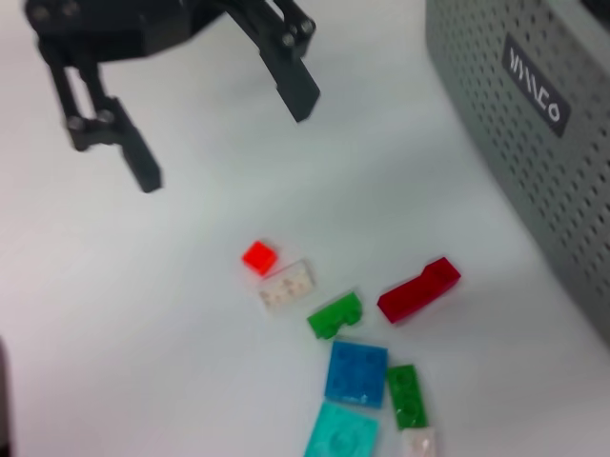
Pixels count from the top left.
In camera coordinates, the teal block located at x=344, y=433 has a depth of 30 centimeters.
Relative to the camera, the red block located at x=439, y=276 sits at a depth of 34 centimeters.
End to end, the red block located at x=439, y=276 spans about 5 centimeters.
